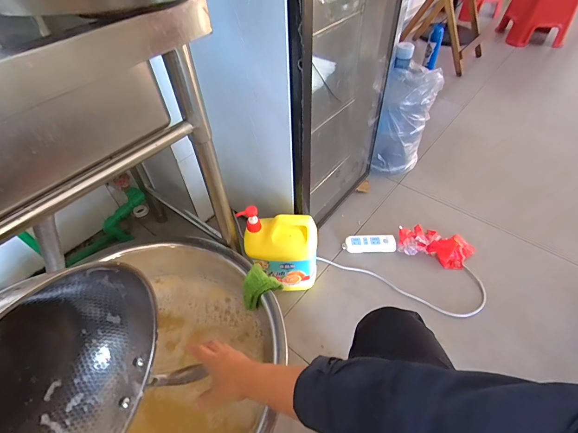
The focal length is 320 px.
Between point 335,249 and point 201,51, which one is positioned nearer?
point 201,51

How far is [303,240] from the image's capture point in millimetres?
806

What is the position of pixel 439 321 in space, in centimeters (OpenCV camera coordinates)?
(41.9, 29.5, 88.6)

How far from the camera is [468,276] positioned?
946 millimetres

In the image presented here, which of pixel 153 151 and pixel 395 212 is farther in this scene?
pixel 395 212

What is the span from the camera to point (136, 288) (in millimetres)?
416

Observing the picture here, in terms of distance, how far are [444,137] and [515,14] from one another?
56.1cm

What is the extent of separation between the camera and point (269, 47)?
60.3 cm

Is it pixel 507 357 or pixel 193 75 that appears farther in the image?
pixel 507 357

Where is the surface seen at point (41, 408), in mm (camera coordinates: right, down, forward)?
(-306, 238, 393)

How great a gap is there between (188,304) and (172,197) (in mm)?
416

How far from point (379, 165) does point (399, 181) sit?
0.348 feet

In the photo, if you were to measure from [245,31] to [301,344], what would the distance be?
0.744 metres

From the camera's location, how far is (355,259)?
997 millimetres

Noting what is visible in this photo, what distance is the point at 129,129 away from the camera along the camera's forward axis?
1.666ft

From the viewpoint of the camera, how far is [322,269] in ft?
3.233

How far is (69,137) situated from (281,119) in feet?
1.332

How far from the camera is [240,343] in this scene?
76.0 cm

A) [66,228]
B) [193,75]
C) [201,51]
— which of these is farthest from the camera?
[66,228]

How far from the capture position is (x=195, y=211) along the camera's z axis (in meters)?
1.048

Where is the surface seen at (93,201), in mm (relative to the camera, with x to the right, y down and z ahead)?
(-658, -51, 1070)

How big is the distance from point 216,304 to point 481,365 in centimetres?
71.3

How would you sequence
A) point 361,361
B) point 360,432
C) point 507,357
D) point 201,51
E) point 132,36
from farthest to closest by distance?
point 507,357
point 201,51
point 132,36
point 361,361
point 360,432
